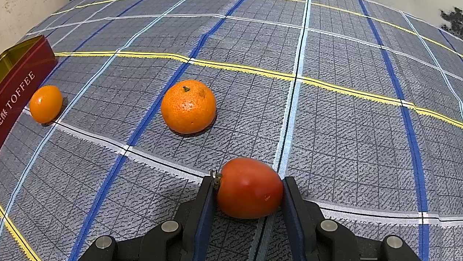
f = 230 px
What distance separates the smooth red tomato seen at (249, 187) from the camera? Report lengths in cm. 10.0 centimetres.
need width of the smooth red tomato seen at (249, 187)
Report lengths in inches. 1.2 inches.
